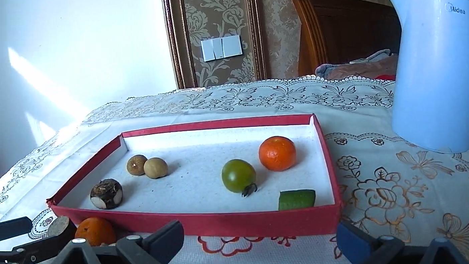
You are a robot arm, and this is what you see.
Find the true width of the green tomato. Answer in centimetres. Return JSON.
Answer:
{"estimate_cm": 3.4}
Tell me how wide the orange seen at column 277, row 155 is. Answer in centimetres. Return JSON.
Answer:
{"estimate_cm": 4.1}
The pale blue kettle is how far from the camera? Answer in centimetres. Return JSON.
Answer:
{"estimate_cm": 25.9}
Measure the orange seen at column 277, row 155 to the pale blue kettle seen at column 439, row 96, straight line. Answer in centimetres. Return JSON.
Answer:
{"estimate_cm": 23.2}
